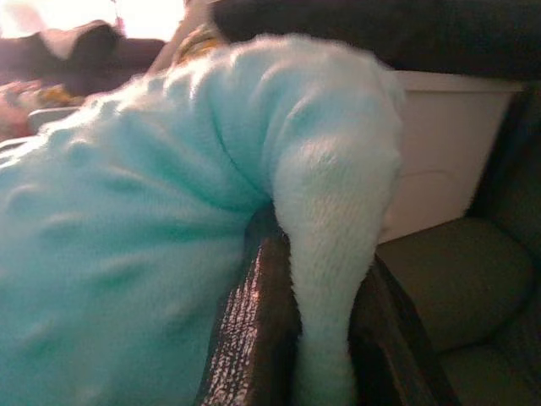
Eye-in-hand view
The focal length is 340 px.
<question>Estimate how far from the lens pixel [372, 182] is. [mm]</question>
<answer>64 mm, roughly.</answer>
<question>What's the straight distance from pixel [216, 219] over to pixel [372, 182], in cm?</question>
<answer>I'd say 5.1 cm.</answer>
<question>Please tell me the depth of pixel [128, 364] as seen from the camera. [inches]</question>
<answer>Looks like 3.0 in.</answer>
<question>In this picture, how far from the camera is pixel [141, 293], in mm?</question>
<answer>Close to 83 mm.</answer>
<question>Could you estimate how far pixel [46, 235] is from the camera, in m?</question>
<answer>About 0.088 m.</answer>
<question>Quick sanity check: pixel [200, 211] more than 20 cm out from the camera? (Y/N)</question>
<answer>N</answer>
